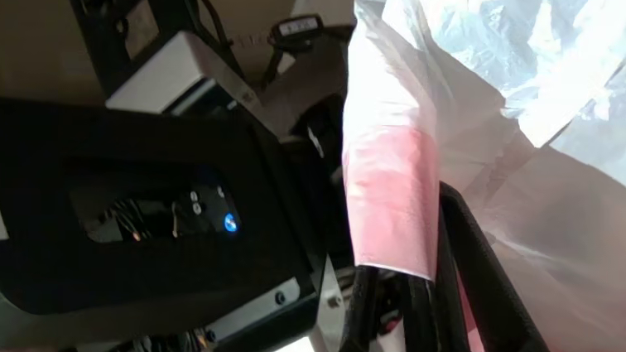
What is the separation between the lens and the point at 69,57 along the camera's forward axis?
3.709 feet

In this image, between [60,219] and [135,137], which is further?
[135,137]

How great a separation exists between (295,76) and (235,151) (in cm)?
28.7

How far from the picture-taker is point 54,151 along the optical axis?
0.346m

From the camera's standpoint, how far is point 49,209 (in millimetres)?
322

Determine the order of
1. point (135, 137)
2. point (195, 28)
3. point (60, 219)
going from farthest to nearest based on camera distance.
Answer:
point (195, 28) > point (135, 137) > point (60, 219)

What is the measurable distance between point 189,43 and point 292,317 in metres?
0.273

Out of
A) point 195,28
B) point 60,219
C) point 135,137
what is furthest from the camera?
point 195,28

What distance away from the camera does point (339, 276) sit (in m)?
0.505

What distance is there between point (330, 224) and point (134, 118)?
0.709ft

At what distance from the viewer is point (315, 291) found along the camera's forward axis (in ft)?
1.556

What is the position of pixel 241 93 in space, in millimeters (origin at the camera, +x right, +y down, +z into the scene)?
(-69, -80, 545)

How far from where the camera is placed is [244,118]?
1.729 feet

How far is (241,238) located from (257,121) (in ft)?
0.465

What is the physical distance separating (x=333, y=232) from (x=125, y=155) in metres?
0.223

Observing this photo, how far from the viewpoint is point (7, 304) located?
0.279m

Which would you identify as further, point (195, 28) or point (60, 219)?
point (195, 28)

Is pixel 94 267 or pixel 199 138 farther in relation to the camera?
pixel 199 138

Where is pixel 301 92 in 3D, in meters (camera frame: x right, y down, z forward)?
(-0.014, -0.112, 0.742)

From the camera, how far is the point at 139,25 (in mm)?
593

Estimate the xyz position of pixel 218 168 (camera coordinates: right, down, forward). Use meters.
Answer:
(-0.078, -0.005, 0.461)

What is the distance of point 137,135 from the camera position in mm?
408

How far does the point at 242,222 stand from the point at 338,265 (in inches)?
4.55
